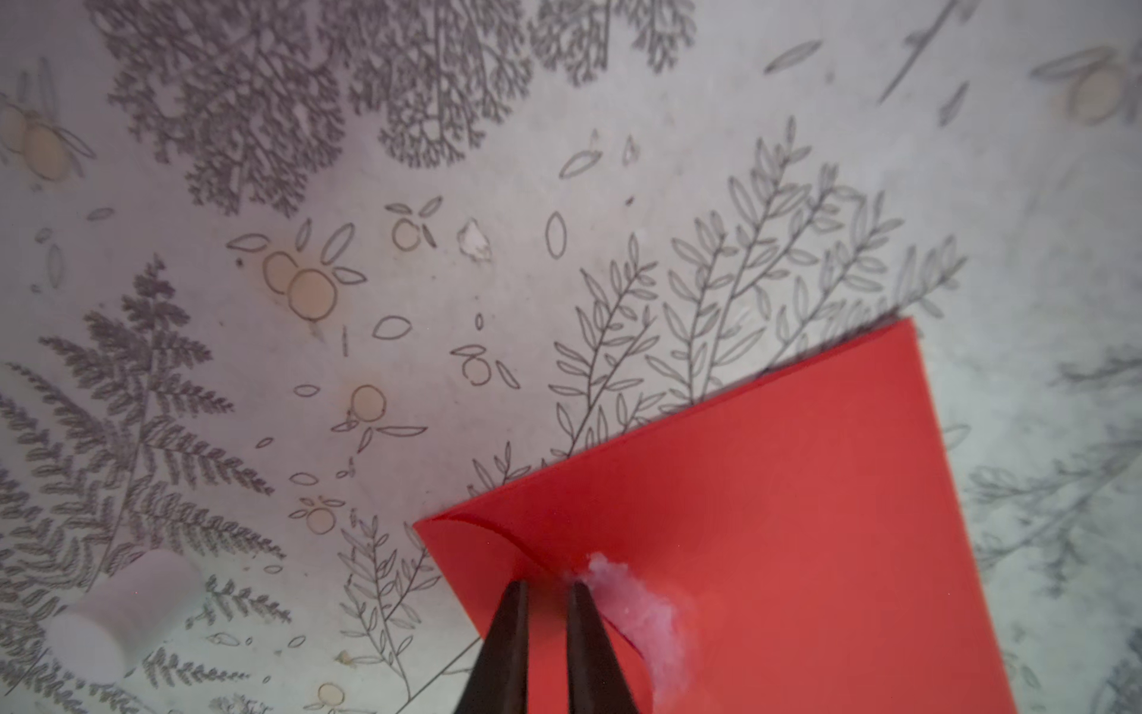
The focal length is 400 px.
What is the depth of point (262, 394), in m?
0.09
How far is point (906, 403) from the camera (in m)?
0.07
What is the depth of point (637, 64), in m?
0.06
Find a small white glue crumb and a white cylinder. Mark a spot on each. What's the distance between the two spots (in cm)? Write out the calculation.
Small white glue crumb: at (640, 613), depth: about 9.0 cm
White cylinder: at (104, 633), depth: about 8.7 cm
Difference across the image: about 11.8 cm
Depth difference = 9.0 - 8.7 = 0.3 cm
Distance = sqrt(difference across the image^2 + depth difference^2) = sqrt(11.8^2 + 0.3^2) = 11.8 cm
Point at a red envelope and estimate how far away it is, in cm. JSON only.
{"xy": [775, 507], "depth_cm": 8.0}
